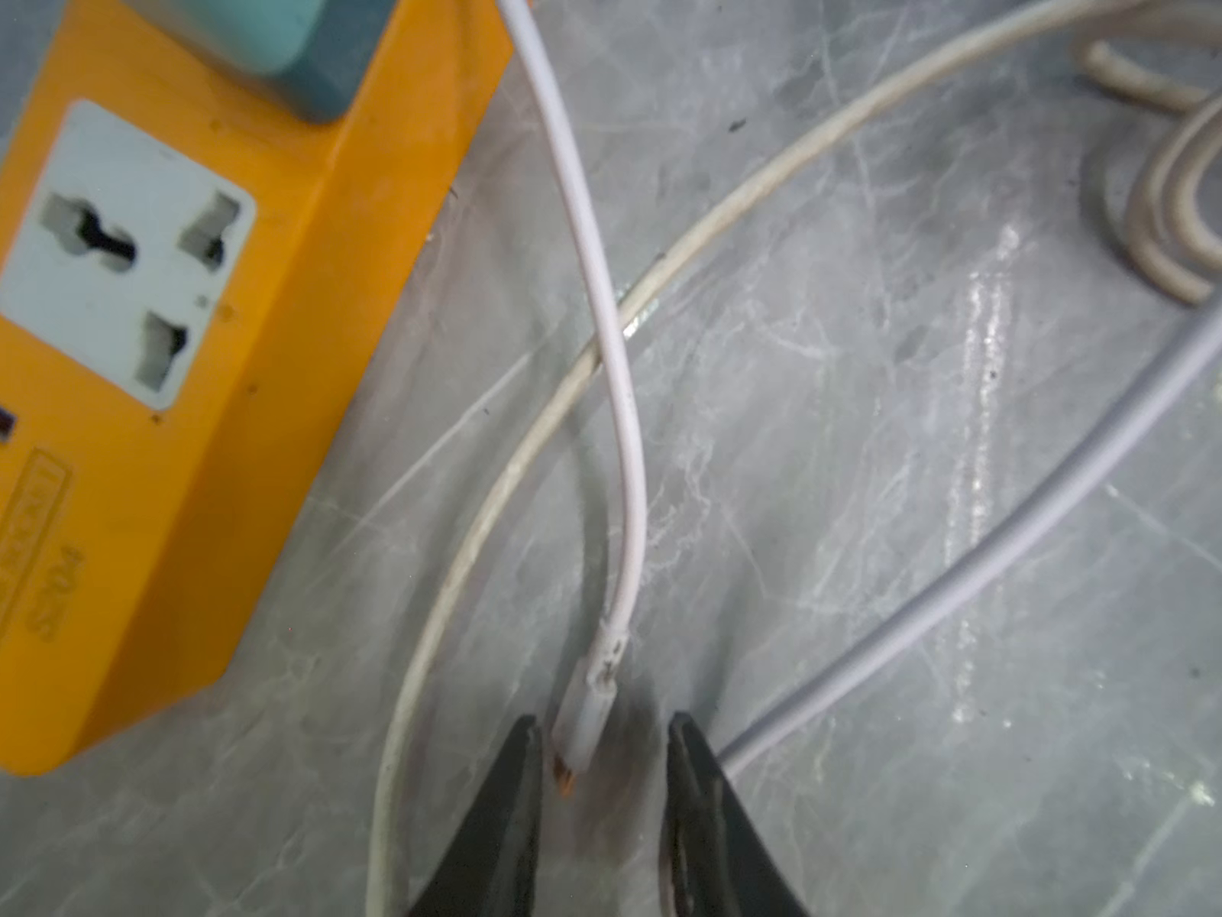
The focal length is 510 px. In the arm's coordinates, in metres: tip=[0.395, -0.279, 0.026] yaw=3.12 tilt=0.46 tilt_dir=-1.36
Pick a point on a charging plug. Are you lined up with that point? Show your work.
Charging plug: pixel (586, 716)
Spot straight below the gripper: (611, 728)
Error right in the picture ≈ -0.005 m
Error up in the picture ≈ 0.003 m
Picture right, in the arm's axes = (cos(yaw), sin(yaw)) = (cos(3.12), sin(3.12)) = (-1.000, 0.022)
Picture up, in the arm's axes = (-sin(yaw), cos(yaw)) = (-0.022, -1.000)
Move = error right × picture right + error up × picture up = -0.005 × (-1.000, 0.022) + 0.003 × (-0.022, -1.000) = (0.005, -0.003) m
Target = tip + move = (0.395, -0.279) + (0.005, -0.003) = (0.400, -0.282) m
Length of the move = √(0.005² + (-0.003)²) = 0.006 m
Lined up (within 0.02 m)? 0.006 < 0.02, so yes
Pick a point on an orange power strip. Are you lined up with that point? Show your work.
Orange power strip: pixel (129, 492)
Spot straight below the gripper: (611, 728)
Error right in the picture ≈ -0.072 m
Error up in the picture ≈ 0.045 m
Picture right, in the arm's axes = (cos(yaw), sin(yaw)) = (cos(3.12), sin(3.12)) = (-1.000, 0.022)
Picture up, in the arm's axes = (-sin(yaw), cos(yaw)) = (-0.022, -1.000)
Move = error right × picture right + error up × picture up = -0.072 × (-1.000, 0.022) + 0.045 × (-0.022, -1.000) = (0.071, -0.047) m
Target = tip + move = (0.395, -0.279) + (0.071, -0.047) = (0.466, -0.326) m
Length of the move = √(0.071² + (-0.047)²) = 0.085 m
Lined up (within 0.02 m)? 0.085 ≥ 0.02, so no
